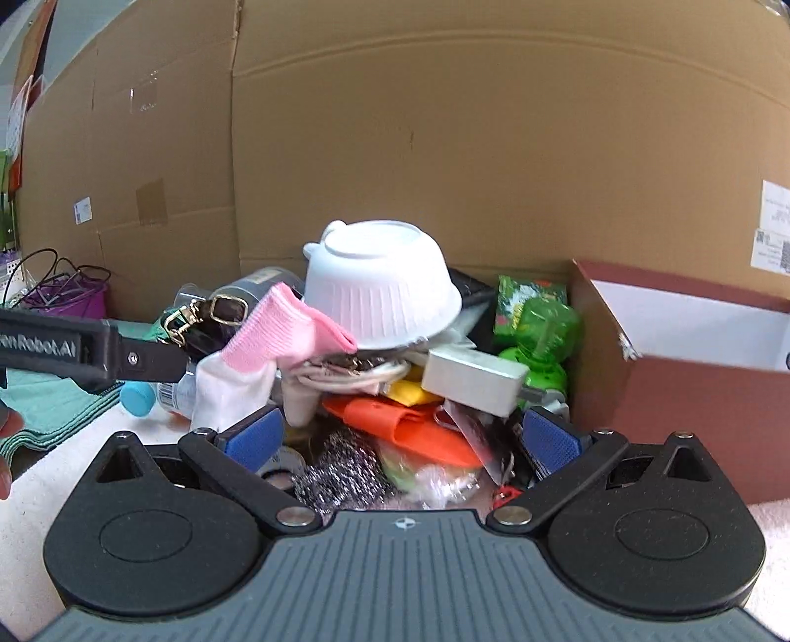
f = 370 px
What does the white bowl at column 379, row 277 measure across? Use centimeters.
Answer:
9.9 centimeters wide.
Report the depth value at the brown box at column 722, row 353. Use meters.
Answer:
0.280 meters or so.
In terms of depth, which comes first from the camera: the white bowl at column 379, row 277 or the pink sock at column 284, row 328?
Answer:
Closer: the pink sock
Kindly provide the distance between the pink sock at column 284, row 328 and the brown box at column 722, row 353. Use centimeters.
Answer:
~40.2 centimeters
